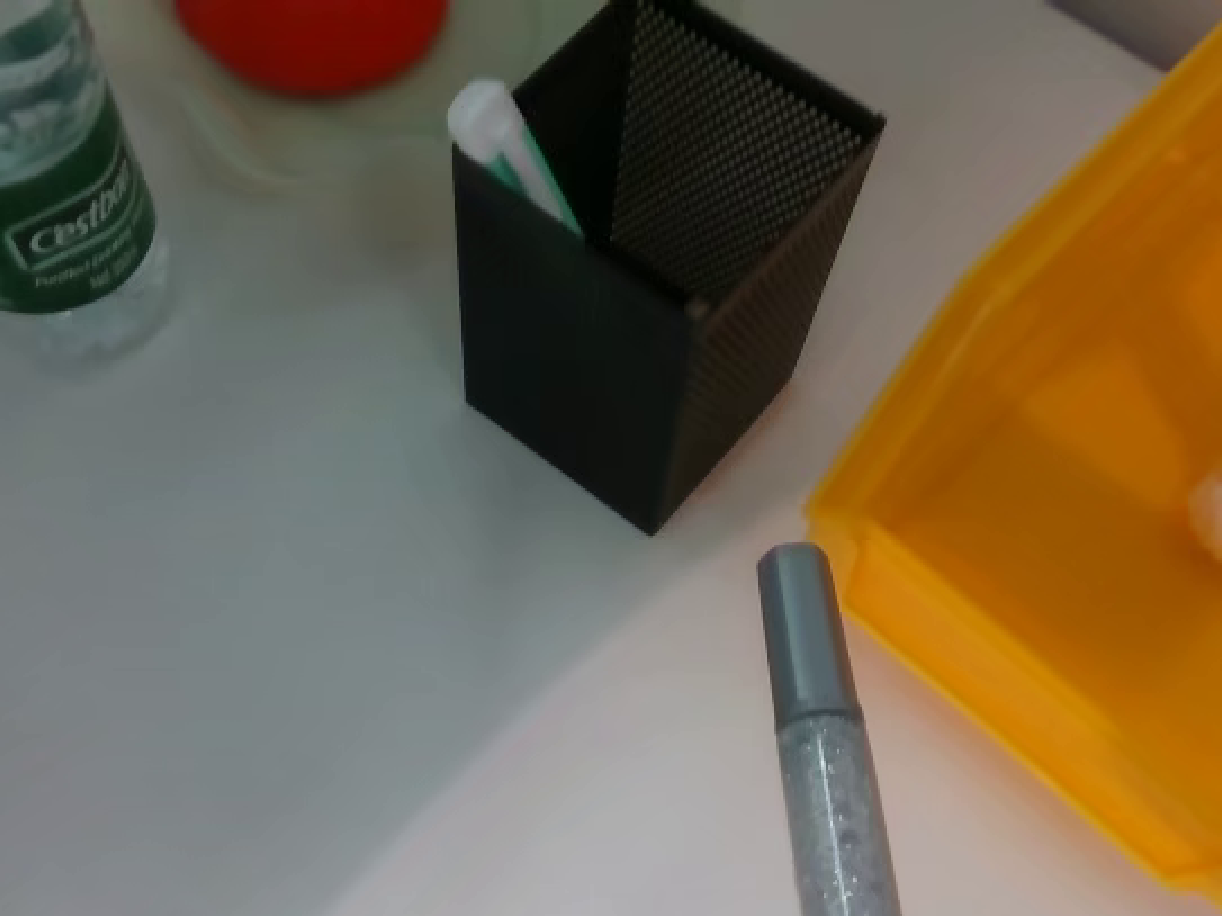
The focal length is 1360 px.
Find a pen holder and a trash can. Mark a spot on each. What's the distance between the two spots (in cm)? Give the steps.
Pen holder: at (653, 374), depth ~ 32.0 cm
Trash can: at (1081, 521), depth ~ 39.0 cm
Difference in the image plane ~ 13.1 cm
Depth difference = 39.0 - 32.0 = 7.0 cm
Distance = sqrt(difference in the image plane**2 + depth difference**2) = sqrt(13.1**2 + 7.0**2) = 14.9 cm
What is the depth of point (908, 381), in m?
0.301
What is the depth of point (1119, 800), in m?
0.319
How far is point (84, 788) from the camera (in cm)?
35.4
